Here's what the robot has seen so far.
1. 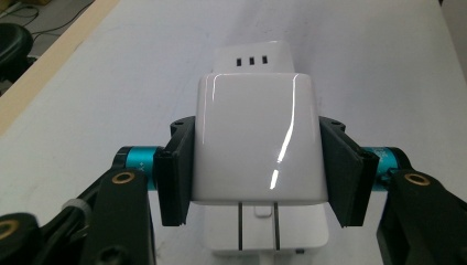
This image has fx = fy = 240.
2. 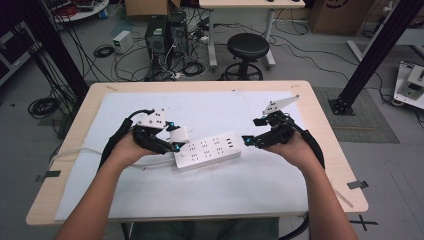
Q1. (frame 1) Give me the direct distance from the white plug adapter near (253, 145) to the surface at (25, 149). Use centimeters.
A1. ~30.4 cm

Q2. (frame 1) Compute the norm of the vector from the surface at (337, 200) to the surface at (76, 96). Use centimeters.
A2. ~33.6 cm

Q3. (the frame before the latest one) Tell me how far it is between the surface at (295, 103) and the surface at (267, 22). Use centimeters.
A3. ~28.6 cm

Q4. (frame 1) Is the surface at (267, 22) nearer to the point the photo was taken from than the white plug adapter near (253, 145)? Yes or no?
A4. No

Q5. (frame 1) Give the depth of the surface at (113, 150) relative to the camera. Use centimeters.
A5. ~25.5 cm

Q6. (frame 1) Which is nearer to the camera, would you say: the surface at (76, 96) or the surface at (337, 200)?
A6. The surface at (337, 200)

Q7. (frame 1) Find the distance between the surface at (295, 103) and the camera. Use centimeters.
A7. ~9.8 cm

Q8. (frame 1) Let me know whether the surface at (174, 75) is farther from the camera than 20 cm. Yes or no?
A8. Yes

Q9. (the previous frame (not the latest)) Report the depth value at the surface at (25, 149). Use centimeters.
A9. ~27.1 cm

